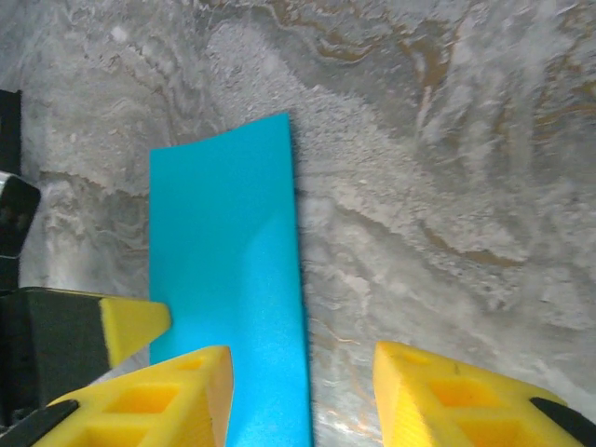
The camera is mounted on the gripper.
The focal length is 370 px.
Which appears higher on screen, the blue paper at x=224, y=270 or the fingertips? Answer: the blue paper at x=224, y=270
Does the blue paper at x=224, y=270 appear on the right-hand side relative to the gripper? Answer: no
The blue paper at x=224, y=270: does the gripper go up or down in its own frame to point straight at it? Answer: down
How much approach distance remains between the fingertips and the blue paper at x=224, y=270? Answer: 0.103 m
